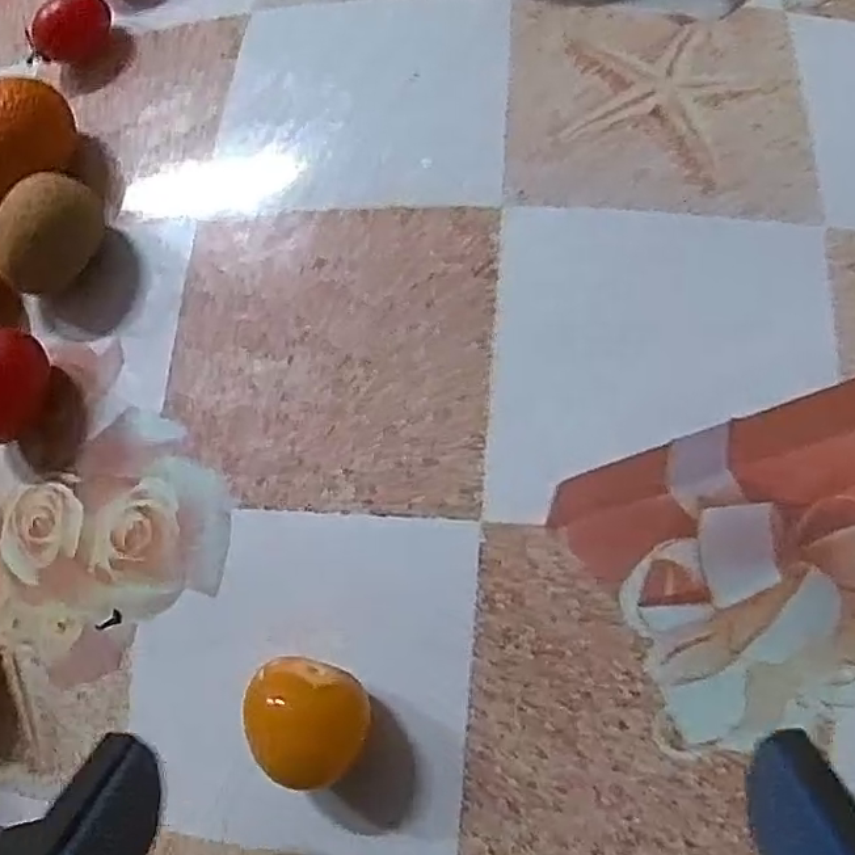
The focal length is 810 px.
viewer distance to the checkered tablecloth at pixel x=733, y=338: 14 cm.
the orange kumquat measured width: 2 cm.
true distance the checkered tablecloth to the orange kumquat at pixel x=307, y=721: 10 cm.
